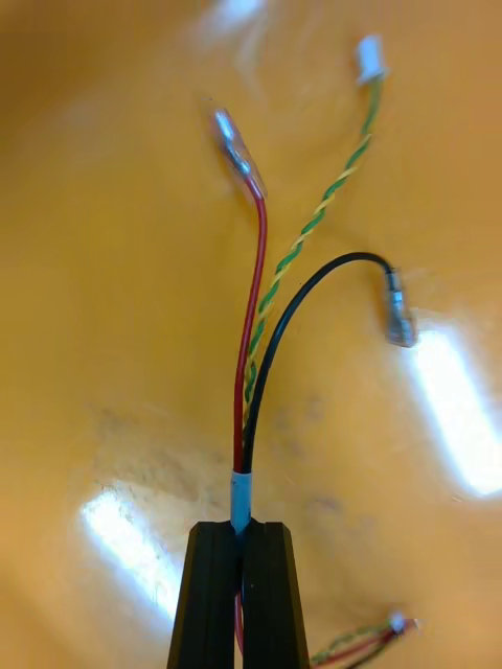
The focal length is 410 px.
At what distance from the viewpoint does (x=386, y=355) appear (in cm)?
11.8

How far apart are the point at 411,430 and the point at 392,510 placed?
1.16 inches

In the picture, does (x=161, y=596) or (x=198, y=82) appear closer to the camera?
(x=198, y=82)

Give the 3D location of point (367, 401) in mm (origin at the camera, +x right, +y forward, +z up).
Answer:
(37, 122, -20)

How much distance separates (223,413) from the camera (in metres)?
0.124

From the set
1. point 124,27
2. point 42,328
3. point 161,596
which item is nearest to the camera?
point 124,27

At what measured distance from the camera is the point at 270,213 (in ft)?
0.352

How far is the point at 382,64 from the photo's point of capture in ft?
0.318

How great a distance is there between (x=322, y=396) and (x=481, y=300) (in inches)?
2.02

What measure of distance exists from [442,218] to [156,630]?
0.169 metres

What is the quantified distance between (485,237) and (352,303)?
38 mm

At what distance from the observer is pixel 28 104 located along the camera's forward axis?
10.1 centimetres

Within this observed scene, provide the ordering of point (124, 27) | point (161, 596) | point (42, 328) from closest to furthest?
point (124, 27)
point (42, 328)
point (161, 596)

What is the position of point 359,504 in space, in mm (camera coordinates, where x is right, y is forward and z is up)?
(38, 133, -55)

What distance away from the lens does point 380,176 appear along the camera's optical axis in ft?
0.341

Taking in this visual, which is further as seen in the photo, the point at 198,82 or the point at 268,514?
the point at 268,514

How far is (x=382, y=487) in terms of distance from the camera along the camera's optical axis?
13.1 cm

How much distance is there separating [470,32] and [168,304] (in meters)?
0.098

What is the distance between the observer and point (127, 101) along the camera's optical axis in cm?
10.1

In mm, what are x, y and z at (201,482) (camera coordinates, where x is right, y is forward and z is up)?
(-13, 131, -47)

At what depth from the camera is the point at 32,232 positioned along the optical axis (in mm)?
110

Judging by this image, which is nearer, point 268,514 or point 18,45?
point 18,45

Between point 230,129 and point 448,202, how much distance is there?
0.058 m
